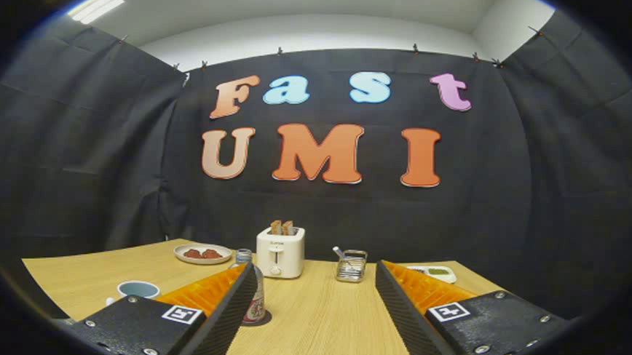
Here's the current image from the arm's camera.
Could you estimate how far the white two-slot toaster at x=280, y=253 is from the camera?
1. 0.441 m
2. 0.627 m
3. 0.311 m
2.
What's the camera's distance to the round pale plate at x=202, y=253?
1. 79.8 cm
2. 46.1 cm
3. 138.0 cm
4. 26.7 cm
1.
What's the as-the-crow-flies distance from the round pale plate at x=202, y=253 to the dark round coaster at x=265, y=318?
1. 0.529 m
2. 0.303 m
1.
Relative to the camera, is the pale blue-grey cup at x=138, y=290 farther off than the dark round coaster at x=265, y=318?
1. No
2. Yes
1.
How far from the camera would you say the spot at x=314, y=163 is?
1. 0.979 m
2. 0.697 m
1.
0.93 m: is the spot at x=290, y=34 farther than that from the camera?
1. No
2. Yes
2.
